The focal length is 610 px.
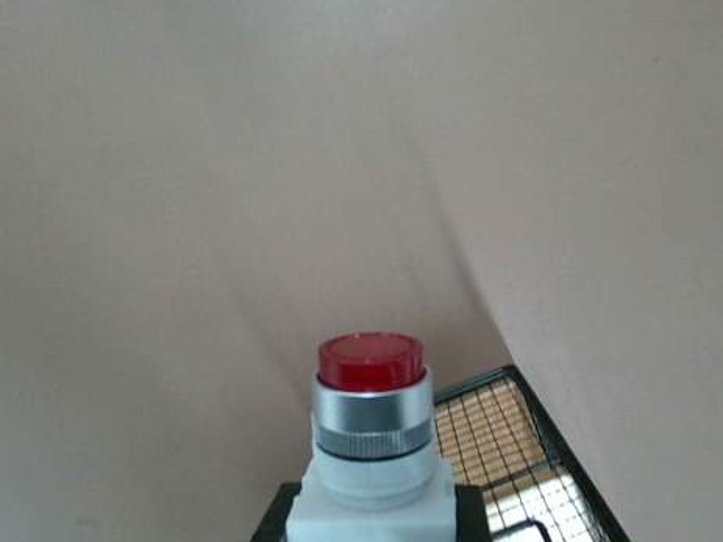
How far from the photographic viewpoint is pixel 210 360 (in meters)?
0.50

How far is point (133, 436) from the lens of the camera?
20.27 inches

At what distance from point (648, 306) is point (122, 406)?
443 mm

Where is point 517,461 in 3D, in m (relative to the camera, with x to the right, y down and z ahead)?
(0.099, 0.121, 0.371)

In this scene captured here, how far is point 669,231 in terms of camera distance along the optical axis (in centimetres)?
47.1

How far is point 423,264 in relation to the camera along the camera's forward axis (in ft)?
1.58

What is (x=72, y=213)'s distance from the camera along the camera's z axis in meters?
0.48

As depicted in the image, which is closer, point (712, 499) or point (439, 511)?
point (439, 511)

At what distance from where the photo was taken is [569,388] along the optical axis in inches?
19.62

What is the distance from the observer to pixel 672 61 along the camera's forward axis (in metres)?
0.45

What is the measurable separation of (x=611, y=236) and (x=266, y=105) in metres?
0.29

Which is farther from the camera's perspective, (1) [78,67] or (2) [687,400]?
(2) [687,400]

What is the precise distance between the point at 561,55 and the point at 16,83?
1.297 ft

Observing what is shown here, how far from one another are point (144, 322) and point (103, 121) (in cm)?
15.4

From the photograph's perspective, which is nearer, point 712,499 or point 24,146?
point 24,146

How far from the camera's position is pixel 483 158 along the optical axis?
46.4 centimetres

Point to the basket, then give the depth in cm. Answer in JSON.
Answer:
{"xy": [539, 475], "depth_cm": 34.7}

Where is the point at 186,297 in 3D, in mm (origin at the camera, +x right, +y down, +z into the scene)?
(-137, 22, 491)

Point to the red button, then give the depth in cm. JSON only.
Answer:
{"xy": [369, 445], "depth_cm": 12.8}
